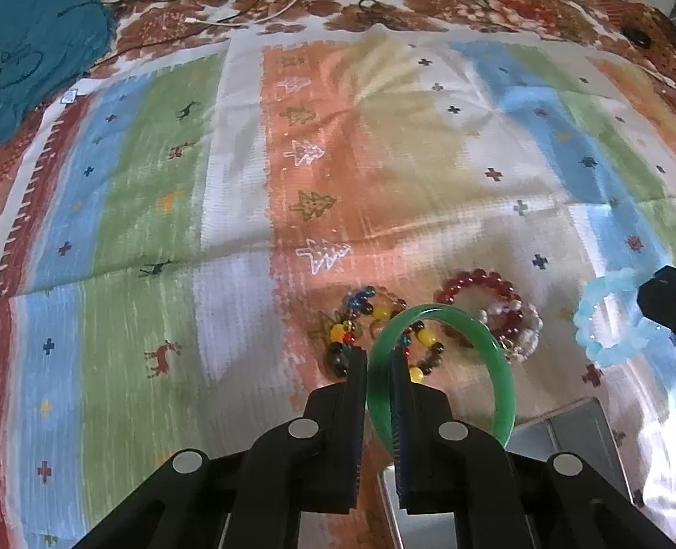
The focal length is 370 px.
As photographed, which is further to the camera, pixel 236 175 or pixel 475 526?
pixel 236 175

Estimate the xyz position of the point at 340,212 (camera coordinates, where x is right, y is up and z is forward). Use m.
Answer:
(0.002, 0.056, 0.333)

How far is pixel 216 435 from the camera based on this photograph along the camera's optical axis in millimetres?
228

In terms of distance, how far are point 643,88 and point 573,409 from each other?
0.772 meters

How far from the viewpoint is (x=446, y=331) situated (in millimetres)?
275

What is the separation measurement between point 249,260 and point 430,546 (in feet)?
0.813

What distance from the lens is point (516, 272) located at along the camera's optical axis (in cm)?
29.8

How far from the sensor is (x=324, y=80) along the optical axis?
1.441ft

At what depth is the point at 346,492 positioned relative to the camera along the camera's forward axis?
6.4cm

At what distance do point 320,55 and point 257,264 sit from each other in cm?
36.7

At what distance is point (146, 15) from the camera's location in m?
0.570

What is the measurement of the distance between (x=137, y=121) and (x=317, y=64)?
10.21 inches

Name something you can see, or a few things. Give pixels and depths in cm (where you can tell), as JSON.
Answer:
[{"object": "pale blue bead bracelet", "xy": [605, 321]}, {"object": "green bangle", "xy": [440, 375]}, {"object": "metal tray", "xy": [580, 432], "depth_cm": 18.0}, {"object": "striped cloth", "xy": [140, 209], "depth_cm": 33.3}]

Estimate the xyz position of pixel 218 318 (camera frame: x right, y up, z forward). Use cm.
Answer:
(-9.1, -3.3, 27.1)

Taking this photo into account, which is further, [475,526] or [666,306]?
[666,306]

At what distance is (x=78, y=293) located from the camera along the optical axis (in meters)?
0.284

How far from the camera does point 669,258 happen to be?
30.0cm

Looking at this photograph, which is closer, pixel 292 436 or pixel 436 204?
pixel 292 436
